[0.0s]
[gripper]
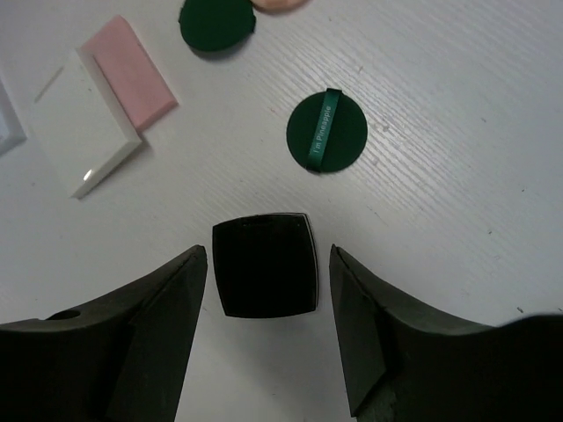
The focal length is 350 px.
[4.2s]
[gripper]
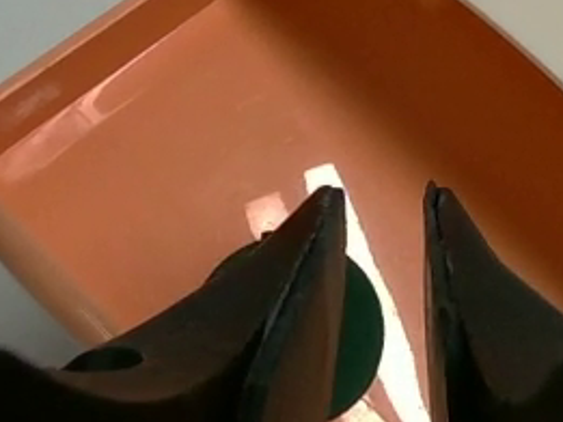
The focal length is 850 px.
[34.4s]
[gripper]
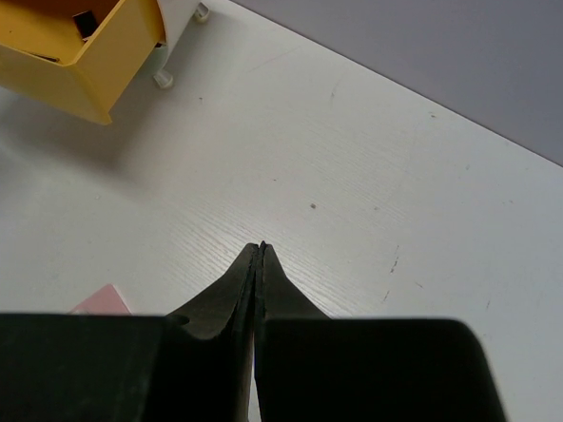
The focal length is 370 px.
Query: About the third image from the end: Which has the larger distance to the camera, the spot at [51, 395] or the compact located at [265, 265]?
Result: The compact located at [265, 265].
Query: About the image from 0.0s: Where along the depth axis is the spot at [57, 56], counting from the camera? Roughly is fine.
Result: 10 inches.
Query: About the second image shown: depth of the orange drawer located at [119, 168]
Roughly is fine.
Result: 10 inches.
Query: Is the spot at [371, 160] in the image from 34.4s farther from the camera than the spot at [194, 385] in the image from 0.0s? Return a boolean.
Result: True
